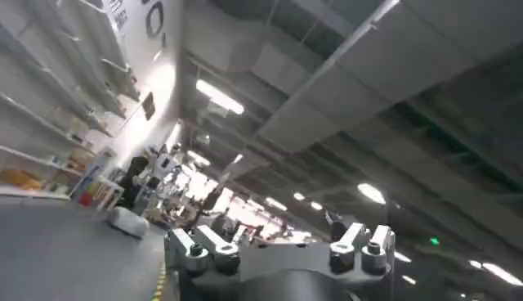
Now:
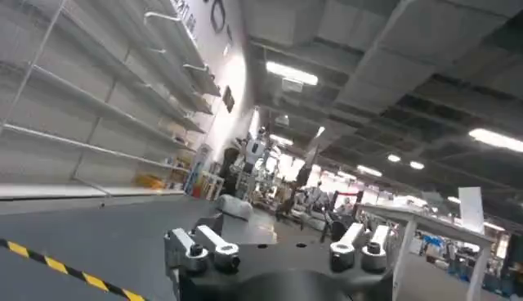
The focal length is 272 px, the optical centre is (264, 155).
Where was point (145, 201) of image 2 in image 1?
[7, 203]
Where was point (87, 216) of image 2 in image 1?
out of view
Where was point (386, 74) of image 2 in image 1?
[303, 121]
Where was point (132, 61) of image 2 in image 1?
[31, 38]
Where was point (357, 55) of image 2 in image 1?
[282, 98]
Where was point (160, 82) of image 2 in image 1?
[66, 69]
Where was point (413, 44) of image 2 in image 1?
[327, 102]
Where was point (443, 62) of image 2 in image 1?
[347, 123]
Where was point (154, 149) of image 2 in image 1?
[39, 142]
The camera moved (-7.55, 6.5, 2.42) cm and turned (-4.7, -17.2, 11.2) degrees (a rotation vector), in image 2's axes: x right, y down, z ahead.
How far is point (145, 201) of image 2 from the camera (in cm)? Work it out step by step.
Same point in image 1: (7, 203)
Lens distortion: small
Without the rotation = (7, 203) rotated by (4.7, 17.2, -11.2) degrees = (141, 206)
Disparity in y = 206 - 201 = 5 px, too small to triangulate
Depth ~ 308.6 cm
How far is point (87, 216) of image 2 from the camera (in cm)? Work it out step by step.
Same point in image 1: out of view, so can't triangulate
Depth ~ 185.8 cm
